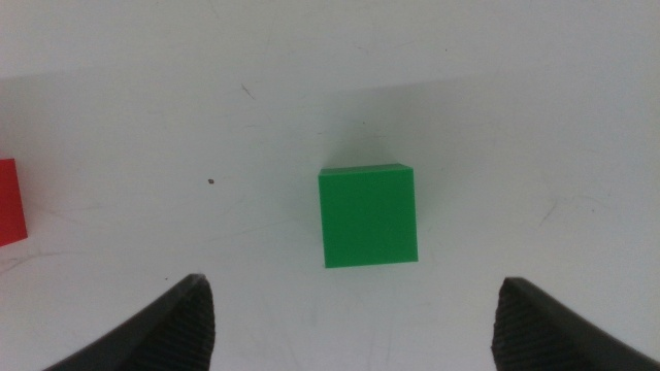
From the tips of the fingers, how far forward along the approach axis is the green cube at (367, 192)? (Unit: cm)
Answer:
Roughly 12.4 centimeters ahead of the tips.
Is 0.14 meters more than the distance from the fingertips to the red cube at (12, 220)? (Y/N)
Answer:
N
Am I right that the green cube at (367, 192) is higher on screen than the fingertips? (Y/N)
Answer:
Y.
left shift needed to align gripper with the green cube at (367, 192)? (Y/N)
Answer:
N
